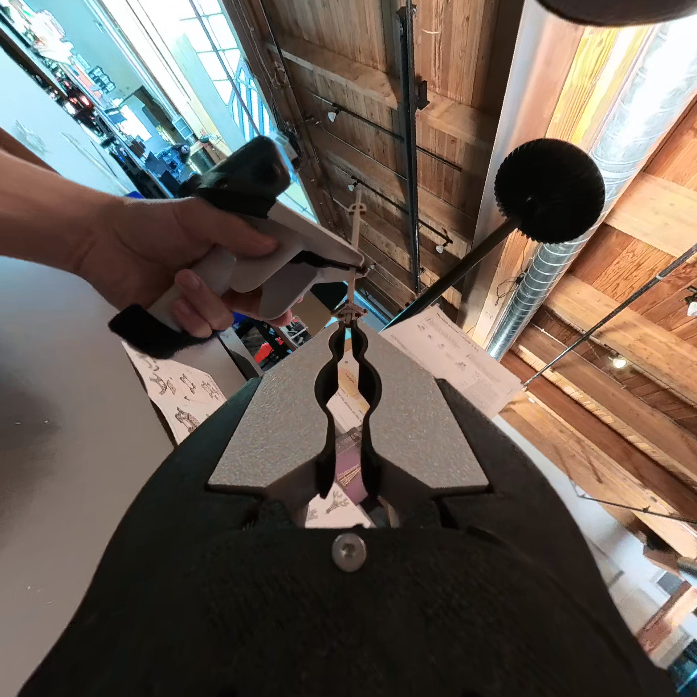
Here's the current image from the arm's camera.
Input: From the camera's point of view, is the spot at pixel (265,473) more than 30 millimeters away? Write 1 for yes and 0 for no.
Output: 1
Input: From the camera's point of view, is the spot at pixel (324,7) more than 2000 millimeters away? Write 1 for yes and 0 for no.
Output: 1
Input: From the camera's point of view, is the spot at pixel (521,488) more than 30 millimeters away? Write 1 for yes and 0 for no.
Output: 1
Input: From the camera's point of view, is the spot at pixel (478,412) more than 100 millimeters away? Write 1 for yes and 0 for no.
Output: 0
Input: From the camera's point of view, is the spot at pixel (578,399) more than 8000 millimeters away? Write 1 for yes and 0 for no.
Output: 0
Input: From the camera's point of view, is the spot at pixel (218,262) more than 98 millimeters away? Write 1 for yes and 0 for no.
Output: 1
